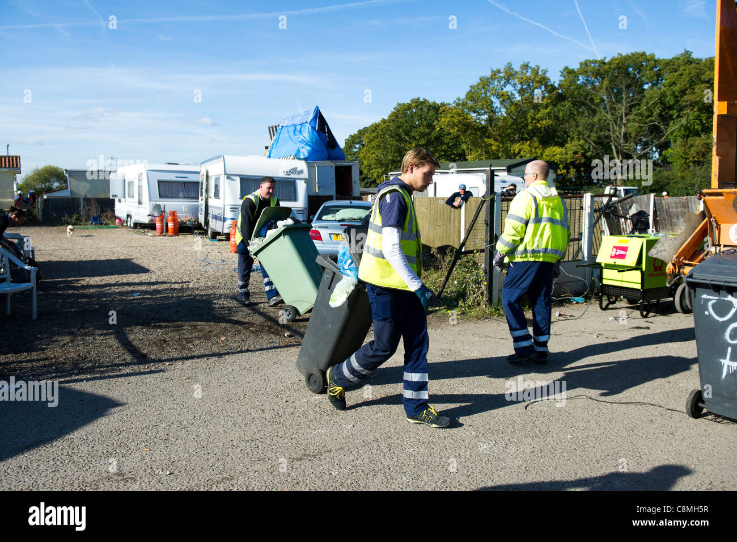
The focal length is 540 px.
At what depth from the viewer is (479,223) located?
927cm

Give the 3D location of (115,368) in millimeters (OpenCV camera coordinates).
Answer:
(-2363, 910, 5082)

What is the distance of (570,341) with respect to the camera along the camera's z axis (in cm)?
629

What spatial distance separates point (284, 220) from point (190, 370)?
3.17 m

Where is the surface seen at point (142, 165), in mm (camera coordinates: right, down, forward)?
(-8585, -4007, 20688)

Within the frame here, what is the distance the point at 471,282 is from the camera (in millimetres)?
7824

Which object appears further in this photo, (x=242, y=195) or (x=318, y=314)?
(x=242, y=195)

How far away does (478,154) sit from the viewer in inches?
1593

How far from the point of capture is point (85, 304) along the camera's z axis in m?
7.58

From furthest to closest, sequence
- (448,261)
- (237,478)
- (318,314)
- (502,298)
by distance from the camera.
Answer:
(448,261)
(502,298)
(318,314)
(237,478)

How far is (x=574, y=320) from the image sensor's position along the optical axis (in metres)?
7.42

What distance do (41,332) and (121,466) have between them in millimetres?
3610

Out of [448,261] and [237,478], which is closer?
[237,478]

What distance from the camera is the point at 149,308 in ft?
24.5

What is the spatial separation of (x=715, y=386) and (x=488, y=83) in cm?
3587

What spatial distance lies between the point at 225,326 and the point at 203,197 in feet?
43.4

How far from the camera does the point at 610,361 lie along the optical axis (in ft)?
18.0

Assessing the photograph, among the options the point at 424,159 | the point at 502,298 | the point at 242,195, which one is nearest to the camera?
the point at 424,159

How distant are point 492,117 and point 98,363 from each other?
35777 millimetres

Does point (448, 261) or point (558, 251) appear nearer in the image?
point (558, 251)

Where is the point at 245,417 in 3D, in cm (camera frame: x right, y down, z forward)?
(-90, 108, 400)

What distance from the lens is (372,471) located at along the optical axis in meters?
3.20

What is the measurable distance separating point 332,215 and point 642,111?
38.3 m
